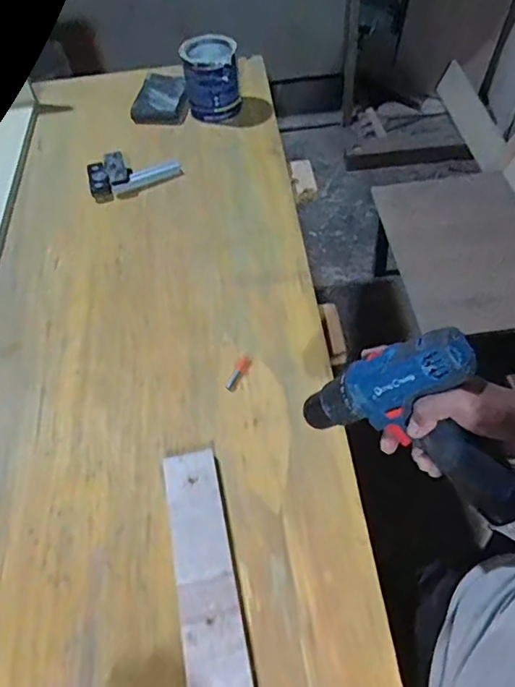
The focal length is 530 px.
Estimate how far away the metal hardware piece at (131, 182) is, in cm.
97.6
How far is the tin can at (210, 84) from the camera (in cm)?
106.4
